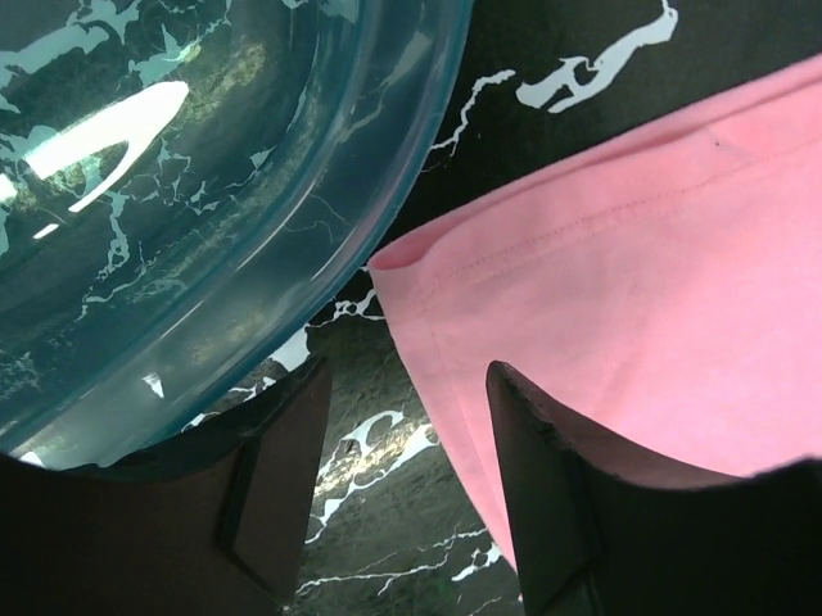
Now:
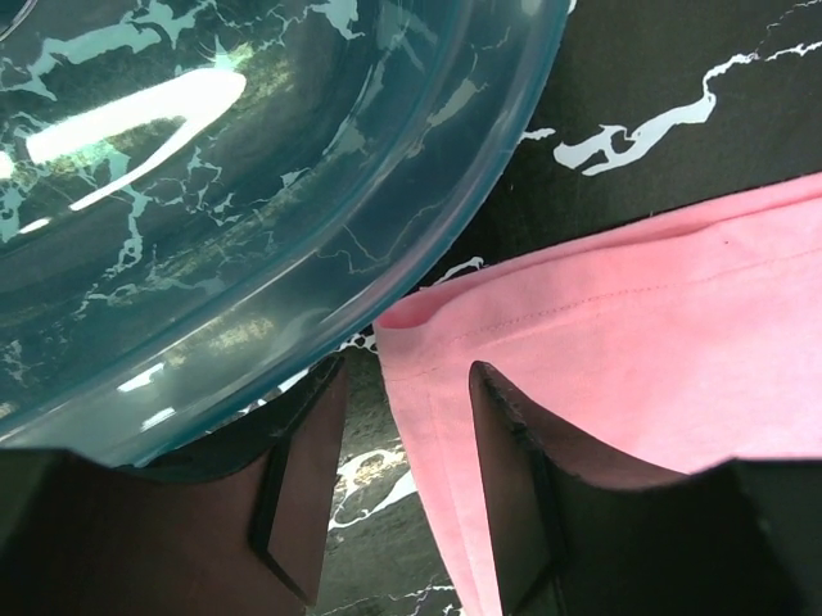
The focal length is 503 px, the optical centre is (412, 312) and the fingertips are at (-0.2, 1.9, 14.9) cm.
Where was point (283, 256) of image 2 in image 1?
[255, 233]
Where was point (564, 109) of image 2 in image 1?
[521, 48]
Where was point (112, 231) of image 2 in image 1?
[99, 236]
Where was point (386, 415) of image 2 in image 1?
[388, 376]
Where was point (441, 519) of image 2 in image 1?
[461, 455]
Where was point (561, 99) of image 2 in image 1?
[517, 38]
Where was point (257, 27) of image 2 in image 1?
[201, 9]
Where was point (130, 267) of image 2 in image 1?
[120, 266]
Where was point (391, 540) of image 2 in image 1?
[411, 496]
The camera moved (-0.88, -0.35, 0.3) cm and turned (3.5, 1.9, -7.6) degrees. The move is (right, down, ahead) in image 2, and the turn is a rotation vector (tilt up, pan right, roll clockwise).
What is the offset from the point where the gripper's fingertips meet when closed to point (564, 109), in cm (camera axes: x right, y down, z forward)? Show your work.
Same point in image 1: (521, 48)
Lens distortion: small
Corrected for the turn = (521, 48) rotated by (-3.5, -1.9, 7.6) degrees = (532, 103)
Shift in x = 532 - 564 = -32 px
Pixels from centre = 532 - 412 = 120 px
Depth = (focal length × move right - pixels from centre × move ahead) / shift = (503 × (-0.88) - 120 × 0.3) / (-32) = (-442.64 - 36) / (-32) = -478.64 / (-32) = 15.0 cm
Right of the camera = (x - centre x) × depth / focal length = (564 - 412) × 15.0 / 503 = 4.5 cm
Down from the camera = (y - centre y) × depth / focal length = (109 - 312) × 15.0 / 503 = -6.1 cm
From the fingertips = (right, down, depth) - fingertips = (4.5, -6.1, 15.0) - (-0.2, 1.9, 14.9) = (4.7, -8.0, 0.1) cm
If I closed now, would that point be between the fingertips? no
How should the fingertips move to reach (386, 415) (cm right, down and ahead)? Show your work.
Same point in image 1: (388, 376)
Lens distortion: small
Corrected for the turn = (388, 376) rotated by (-3.5, -1.9, 7.6) degrees = (361, 403)
Shift in x = 361 - 386 = -25 px
Pixels from centre = 361 - 412 = -51 px
Depth = (focal length × move right - pixels from centre × move ahead) / shift = (503 × (-0.88) - (-51) × 0.3) / (-25) = (-442.64 - (-15.3)) / (-25) = -427.34 / (-25) = 17.1 cm
Right of the camera = (x - centre x) × depth / focal length = (386 - 412) × 17.1 / 503 = -0.9 cm
Down from the camera = (y - centre y) × depth / focal length = (415 - 312) × 17.1 / 503 = 3.5 cm
From the fingertips = (right, down, depth) - fingertips = (-0.9, 3.5, 17.1) - (-0.2, 1.9, 14.9) = (-0.7, 1.6, 2.2) cm
If I closed now, would that point be between the fingertips? no
